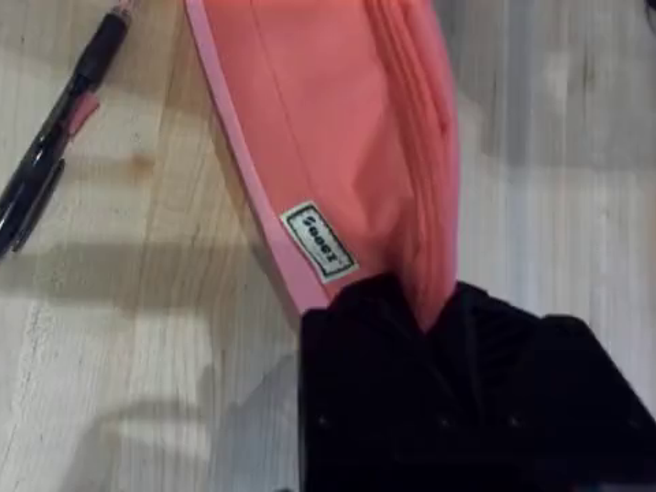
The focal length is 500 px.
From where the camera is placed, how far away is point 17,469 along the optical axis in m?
0.203

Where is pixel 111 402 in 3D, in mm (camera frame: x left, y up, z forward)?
(98, -71, 217)

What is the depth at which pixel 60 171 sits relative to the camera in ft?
0.734

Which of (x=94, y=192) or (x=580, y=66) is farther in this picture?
(x=580, y=66)

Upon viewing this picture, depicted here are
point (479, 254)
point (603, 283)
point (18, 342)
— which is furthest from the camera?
point (603, 283)

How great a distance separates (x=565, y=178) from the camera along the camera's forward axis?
30.4 cm

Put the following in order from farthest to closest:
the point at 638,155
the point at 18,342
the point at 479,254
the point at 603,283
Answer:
the point at 638,155
the point at 603,283
the point at 479,254
the point at 18,342

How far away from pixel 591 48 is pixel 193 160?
256mm

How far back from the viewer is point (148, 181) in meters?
0.235

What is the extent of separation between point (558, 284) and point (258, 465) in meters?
0.192

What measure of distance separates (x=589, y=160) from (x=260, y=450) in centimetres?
25.2

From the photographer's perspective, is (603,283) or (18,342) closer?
(18,342)

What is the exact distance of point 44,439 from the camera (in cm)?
20.7

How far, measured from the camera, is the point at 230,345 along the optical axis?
0.773ft

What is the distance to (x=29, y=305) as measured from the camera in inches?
8.37

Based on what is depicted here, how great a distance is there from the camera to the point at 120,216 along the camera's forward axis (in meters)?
0.229

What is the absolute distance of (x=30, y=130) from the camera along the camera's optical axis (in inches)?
8.78

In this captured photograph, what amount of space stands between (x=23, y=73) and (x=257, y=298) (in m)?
0.154

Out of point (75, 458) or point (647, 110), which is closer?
point (75, 458)

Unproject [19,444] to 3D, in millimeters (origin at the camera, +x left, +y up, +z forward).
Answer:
(133, -86, 204)

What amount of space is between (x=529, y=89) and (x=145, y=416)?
10.94 inches

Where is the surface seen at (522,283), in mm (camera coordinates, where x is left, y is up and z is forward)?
(-108, -21, 286)
